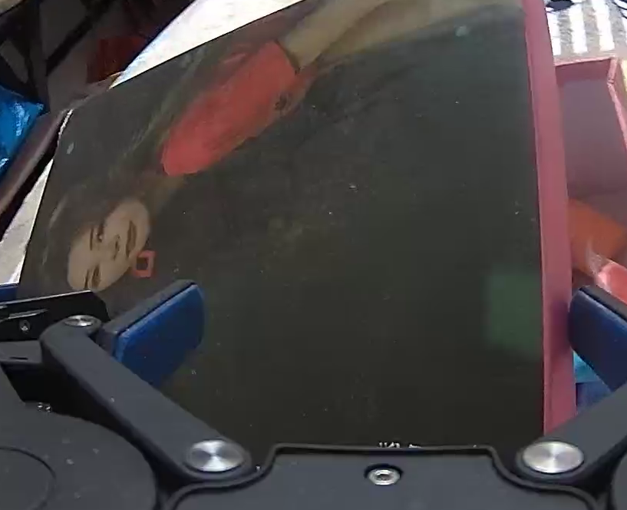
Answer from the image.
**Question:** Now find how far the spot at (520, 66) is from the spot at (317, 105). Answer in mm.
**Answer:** 63 mm

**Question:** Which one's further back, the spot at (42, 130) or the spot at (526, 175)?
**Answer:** the spot at (42, 130)

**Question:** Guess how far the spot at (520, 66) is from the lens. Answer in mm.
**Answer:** 137 mm

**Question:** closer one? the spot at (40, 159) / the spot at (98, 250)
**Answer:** the spot at (98, 250)

